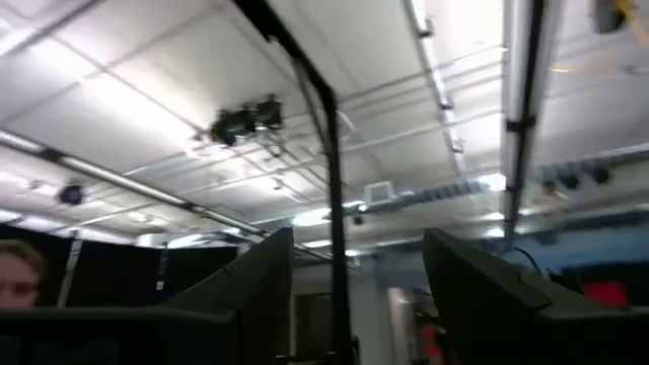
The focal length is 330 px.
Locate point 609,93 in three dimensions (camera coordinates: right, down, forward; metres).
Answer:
(2.143, -0.677, 2.445)

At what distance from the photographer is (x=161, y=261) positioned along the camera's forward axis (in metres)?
2.134

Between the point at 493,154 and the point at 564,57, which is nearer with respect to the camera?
the point at 564,57

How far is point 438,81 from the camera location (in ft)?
7.588

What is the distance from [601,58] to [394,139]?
155.4 centimetres

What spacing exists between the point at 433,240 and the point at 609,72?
9.843 ft

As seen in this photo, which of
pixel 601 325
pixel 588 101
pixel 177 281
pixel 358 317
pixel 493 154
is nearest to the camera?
pixel 601 325

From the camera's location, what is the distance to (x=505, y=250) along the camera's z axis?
4.436 m

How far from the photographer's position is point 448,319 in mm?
88

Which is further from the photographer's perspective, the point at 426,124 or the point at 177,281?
the point at 426,124

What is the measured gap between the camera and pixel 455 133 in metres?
2.938

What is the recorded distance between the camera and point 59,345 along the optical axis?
0.035m

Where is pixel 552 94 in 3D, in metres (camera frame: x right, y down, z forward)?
(1.718, -0.674, 2.463)

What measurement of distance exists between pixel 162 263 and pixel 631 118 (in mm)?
3805

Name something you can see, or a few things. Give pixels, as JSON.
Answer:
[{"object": "person", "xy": [20, 274]}]

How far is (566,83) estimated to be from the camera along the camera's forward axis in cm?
235.3

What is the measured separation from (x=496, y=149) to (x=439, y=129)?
2.300ft

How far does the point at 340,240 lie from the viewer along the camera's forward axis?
2.736 ft
